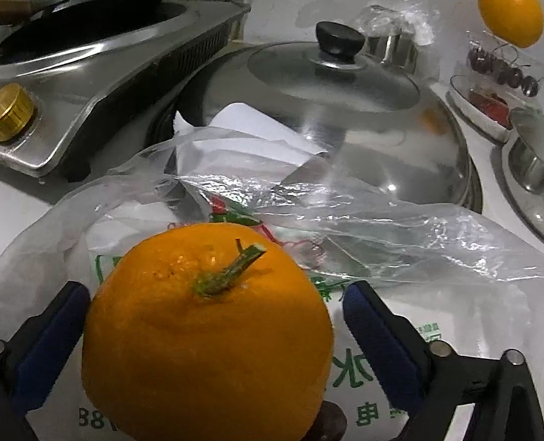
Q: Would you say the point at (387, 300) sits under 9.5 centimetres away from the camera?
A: No.
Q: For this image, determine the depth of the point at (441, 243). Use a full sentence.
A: The distance from the camera to the point at (441, 243) comes out to 12.9 centimetres.
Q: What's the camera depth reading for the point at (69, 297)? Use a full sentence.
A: From where the picture was taken, the point at (69, 297) is about 8.7 centimetres away.
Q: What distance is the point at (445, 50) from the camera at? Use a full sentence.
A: From the viewpoint of this photo, the point at (445, 50) is 39.5 centimetres away.
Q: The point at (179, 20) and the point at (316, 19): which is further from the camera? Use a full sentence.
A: Of the two, the point at (179, 20) and the point at (316, 19), the farther is the point at (316, 19).
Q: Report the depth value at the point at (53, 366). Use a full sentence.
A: The point at (53, 366) sits 7.0 centimetres from the camera.
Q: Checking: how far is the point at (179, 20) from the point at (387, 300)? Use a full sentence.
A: The actual distance between the point at (179, 20) and the point at (387, 300) is close to 31.0 centimetres.
